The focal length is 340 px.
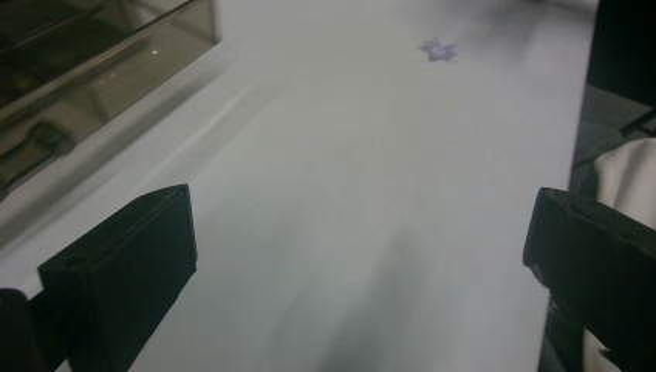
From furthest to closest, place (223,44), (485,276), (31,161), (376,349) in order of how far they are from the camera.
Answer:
(223,44)
(485,276)
(376,349)
(31,161)

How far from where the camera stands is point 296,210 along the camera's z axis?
0.171 meters

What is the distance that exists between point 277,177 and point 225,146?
0.117 ft

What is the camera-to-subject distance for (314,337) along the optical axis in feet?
0.454

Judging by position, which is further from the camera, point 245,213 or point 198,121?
point 198,121

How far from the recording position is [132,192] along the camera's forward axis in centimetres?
16.3

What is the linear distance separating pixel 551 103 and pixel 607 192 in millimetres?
75

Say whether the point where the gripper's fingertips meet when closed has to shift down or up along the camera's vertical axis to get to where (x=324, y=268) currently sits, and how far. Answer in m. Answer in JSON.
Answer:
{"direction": "down", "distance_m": 0.031}

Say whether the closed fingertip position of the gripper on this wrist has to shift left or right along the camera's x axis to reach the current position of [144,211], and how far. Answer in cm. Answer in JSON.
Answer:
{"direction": "left", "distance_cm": 4.9}

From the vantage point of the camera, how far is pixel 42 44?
0.171 metres

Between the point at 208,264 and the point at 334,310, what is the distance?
6.0cm

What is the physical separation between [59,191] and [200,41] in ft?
0.329

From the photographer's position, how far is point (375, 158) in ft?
0.648

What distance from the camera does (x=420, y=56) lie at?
26.4 cm

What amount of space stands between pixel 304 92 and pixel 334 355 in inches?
6.20

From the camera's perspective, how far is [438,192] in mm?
190

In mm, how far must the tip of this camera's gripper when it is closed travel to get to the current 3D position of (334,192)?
67

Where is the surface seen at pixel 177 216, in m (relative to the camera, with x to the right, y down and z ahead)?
(-0.035, 0.007, 0.078)

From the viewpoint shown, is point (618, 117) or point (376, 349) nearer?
point (376, 349)

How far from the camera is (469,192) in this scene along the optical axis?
0.193 metres

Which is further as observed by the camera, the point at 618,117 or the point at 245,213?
the point at 618,117

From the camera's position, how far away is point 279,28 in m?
0.260

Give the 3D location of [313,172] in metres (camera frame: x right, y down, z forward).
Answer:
(-0.008, -0.007, 0.186)

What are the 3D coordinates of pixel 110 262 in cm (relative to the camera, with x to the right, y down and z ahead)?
(-3.8, 1.3, 5.8)

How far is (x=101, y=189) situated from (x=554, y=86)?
0.320 metres

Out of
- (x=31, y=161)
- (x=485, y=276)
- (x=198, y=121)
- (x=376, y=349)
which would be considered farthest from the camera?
(x=198, y=121)

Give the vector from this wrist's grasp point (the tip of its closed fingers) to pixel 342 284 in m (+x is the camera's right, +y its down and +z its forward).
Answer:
(-0.003, 0.037, 0.039)
